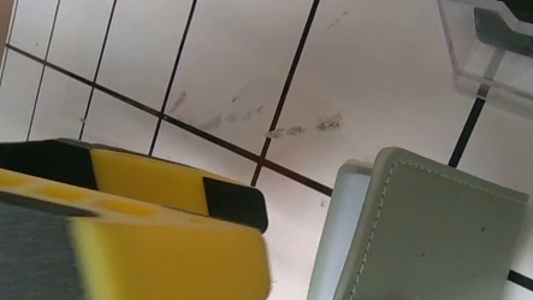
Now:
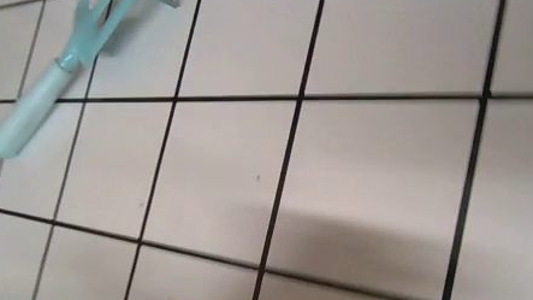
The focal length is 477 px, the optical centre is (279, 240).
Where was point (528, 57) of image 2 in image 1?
out of view
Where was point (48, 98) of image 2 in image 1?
out of view
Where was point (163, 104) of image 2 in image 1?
out of view
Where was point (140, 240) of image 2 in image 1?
out of view
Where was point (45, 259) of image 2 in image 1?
out of view
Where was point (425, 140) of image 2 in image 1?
out of view
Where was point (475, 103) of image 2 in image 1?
out of view
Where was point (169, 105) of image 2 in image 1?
out of view
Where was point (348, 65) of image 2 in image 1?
out of view
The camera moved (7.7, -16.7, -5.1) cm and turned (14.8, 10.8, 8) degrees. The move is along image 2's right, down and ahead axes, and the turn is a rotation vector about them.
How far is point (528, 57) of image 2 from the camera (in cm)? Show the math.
Match in image 1: out of view, so can't triangulate
Depth ≈ 21.2 cm
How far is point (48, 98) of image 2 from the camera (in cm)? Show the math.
Match in image 1: out of view, so can't triangulate
Depth ≈ 38.0 cm
